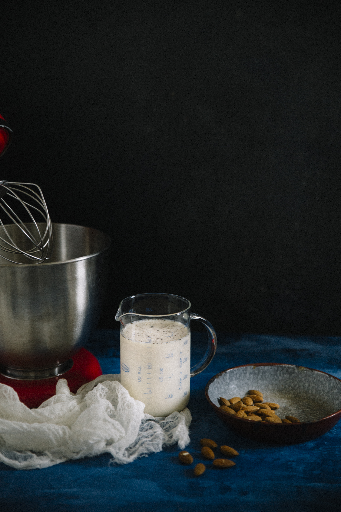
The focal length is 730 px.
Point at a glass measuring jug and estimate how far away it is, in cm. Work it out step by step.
Pixel: (159, 351)
Edges: (155, 293), (165, 415)
Span in pixels = sqrt((165 - 155)^2 + (415 - 293)^2) = 122 px
Physical span ≈ 15.3 cm
Depth = focal length * physical span / span in pixels = 730 * 15.3 / 122 = 91.5 cm
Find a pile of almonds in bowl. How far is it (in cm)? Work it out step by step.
Pixel: (253, 408)
Edges: (219, 399), (298, 420)
Span in pixels = sqrt((298 - 219)^2 + (420 - 399)^2) = 82 px
Physical span ≈ 10.2 cm
Depth = focal length * physical span / span in pixels = 730 * 10.2 / 82 = 90.8 cm
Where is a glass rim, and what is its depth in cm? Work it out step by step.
Pixel: (156, 315)
Edges: (119, 305), (190, 304)
Span in pixels = sqrt((190 - 119)^2 + (305 - 304)^2) = 71 px
Physical span ≈ 9.5 cm
Depth = focal length * physical span / span in pixels = 730 * 9.5 / 71 = 97.7 cm
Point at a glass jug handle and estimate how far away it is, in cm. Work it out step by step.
Pixel: (209, 348)
Edges: (201, 371), (205, 318)
Span in pixels = sqrt((205 - 201)^2 + (371 - 318)^2) = 53 px
Physical span ≈ 6.9 cm
Depth = focal length * physical span / span in pixels = 730 * 6.9 / 53 = 95.0 cm
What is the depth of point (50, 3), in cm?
109.4
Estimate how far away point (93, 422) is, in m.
0.852
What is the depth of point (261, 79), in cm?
110.0
